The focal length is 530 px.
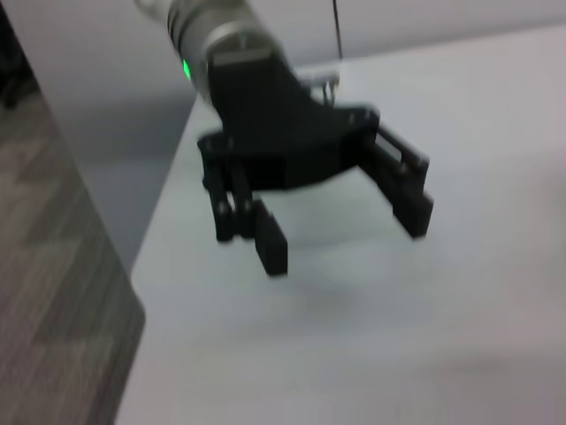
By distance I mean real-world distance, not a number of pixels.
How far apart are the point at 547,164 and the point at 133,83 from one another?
0.53 m

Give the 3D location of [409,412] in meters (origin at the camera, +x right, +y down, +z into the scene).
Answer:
(0.060, 0.099, 0.268)

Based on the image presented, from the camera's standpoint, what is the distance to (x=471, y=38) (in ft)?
2.34

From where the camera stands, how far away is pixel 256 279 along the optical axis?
1.219 feet

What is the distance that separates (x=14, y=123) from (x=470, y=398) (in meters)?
3.27

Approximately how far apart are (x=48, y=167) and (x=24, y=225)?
1.568ft

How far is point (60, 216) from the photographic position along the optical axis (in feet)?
6.91

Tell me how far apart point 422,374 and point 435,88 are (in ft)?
1.28

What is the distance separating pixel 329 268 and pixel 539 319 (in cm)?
13.2

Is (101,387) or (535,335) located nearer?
(535,335)

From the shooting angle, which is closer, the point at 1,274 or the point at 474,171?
the point at 474,171

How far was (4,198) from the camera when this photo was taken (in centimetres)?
230.1

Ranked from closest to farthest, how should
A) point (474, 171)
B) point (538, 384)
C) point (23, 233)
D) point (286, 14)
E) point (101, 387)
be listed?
point (538, 384)
point (474, 171)
point (286, 14)
point (101, 387)
point (23, 233)

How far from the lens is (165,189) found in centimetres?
49.9

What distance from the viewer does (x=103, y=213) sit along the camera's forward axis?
0.83 m

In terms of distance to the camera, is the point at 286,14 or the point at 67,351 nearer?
the point at 286,14

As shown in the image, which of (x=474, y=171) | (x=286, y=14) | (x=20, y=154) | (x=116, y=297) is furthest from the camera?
(x=20, y=154)

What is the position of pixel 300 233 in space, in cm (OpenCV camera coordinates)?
(0.8, 1.5, 40.8)

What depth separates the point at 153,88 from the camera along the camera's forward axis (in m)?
0.73

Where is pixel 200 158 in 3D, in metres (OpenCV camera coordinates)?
(-0.090, -0.056, 0.542)

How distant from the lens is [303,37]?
722 mm

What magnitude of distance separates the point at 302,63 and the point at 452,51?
196 millimetres

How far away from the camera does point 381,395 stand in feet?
0.91
